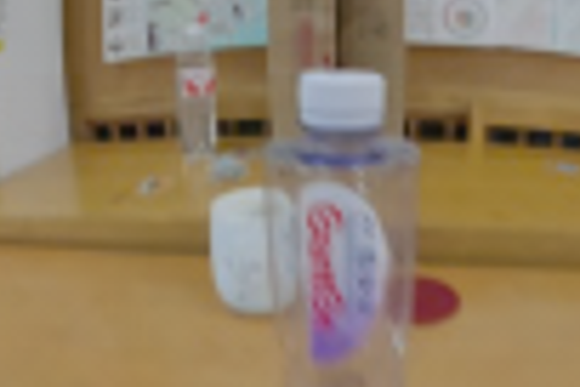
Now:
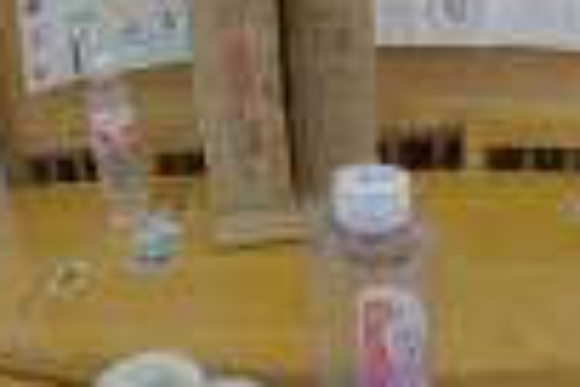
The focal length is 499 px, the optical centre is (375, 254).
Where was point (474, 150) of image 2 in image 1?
[477, 129]
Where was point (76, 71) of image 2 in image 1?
[150, 48]
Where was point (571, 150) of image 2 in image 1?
[557, 133]
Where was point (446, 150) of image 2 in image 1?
[455, 130]
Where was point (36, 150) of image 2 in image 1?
[102, 115]
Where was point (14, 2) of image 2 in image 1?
out of view
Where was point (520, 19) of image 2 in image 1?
[515, 27]
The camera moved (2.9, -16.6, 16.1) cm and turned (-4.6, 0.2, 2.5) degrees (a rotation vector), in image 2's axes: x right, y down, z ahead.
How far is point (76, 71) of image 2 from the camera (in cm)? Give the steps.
In image 1: (150, 48)
Lens distortion: too large to triangulate
Depth by eye ≈ 73.1 cm
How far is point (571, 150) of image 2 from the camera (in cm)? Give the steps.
In image 1: (557, 133)
Lens distortion: too large to triangulate
Depth by eye ≈ 78.3 cm
